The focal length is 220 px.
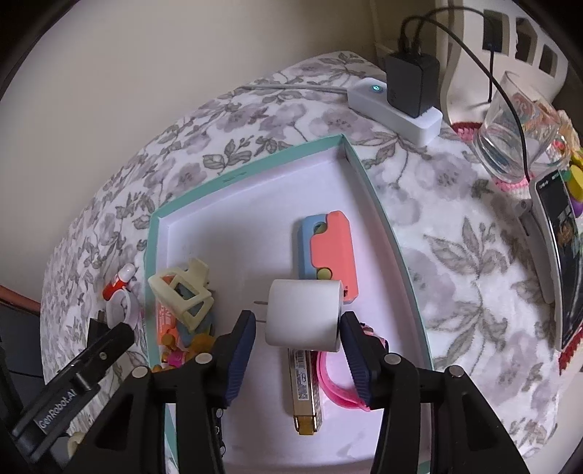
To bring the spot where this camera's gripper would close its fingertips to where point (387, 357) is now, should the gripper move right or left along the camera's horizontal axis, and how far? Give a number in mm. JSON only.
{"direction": "right", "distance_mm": 33}

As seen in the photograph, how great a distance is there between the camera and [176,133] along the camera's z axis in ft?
1.085

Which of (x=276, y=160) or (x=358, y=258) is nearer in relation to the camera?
(x=358, y=258)

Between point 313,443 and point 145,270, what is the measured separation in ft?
0.742

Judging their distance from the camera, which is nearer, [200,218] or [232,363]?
[232,363]

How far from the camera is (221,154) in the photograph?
26.6cm

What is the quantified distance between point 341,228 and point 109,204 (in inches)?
18.45

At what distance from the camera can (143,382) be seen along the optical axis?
55 mm

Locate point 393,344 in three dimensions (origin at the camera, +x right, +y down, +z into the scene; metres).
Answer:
(0.071, 0.064, 0.144)

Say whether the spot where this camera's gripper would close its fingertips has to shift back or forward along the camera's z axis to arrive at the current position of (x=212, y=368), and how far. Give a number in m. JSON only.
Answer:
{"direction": "back", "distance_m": 0.059}

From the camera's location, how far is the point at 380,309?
0.155 metres

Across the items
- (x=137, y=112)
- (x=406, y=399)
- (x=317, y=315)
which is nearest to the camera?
(x=406, y=399)

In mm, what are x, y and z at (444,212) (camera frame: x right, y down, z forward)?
(131, -39, 164)

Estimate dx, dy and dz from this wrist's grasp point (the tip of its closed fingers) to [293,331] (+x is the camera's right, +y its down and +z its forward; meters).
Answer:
(-0.002, 0.004, -0.013)

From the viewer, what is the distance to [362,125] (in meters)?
0.219

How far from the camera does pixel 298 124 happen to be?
0.245 metres

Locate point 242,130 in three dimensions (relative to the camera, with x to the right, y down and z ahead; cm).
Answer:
(-7.4, -17.6, 27.1)

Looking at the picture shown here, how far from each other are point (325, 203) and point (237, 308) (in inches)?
4.76

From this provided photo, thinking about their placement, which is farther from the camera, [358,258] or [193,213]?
[193,213]

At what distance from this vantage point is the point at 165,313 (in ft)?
0.595

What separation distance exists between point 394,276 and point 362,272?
0.025m

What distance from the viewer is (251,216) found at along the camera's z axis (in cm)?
21.3

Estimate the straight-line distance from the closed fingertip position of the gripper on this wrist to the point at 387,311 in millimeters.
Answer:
71

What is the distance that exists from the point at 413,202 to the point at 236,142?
0.759 feet

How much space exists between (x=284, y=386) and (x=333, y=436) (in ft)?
0.193

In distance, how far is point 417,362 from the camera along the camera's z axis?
0.434 ft

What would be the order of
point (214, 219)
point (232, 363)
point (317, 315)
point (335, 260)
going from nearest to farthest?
point (232, 363), point (317, 315), point (335, 260), point (214, 219)
